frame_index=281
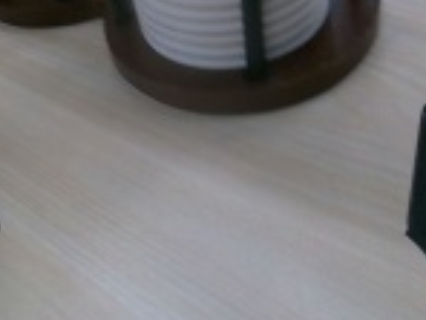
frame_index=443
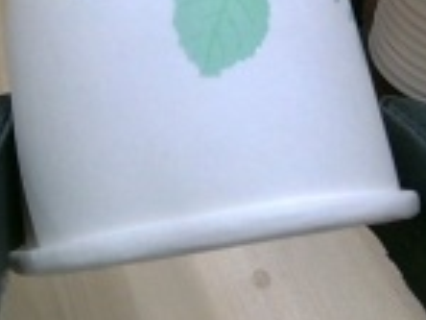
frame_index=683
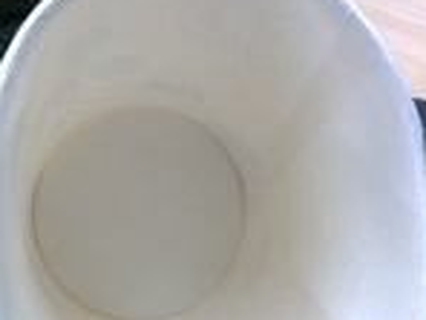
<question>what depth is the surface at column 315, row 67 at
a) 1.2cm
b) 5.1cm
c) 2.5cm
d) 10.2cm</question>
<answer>d</answer>
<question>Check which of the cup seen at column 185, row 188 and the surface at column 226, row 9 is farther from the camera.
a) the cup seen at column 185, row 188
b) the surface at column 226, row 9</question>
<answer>a</answer>
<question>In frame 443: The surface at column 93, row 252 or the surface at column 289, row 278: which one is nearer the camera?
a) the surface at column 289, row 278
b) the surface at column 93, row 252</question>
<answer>b</answer>
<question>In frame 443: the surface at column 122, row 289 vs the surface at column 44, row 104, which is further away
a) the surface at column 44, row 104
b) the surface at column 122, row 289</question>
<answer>b</answer>
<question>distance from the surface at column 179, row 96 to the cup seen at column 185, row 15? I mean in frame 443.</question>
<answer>0.9cm</answer>
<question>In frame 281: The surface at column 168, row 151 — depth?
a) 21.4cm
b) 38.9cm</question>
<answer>a</answer>
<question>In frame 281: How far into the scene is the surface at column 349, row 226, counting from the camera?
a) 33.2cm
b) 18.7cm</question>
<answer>b</answer>
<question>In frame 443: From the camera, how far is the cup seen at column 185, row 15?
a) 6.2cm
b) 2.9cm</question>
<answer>a</answer>
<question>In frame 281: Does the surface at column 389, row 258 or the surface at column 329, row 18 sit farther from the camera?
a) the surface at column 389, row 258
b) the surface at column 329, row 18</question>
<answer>b</answer>
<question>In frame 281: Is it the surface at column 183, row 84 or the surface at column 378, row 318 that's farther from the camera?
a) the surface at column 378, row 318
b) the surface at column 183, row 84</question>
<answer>b</answer>
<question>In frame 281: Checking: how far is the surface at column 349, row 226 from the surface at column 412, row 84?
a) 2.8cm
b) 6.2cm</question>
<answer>b</answer>
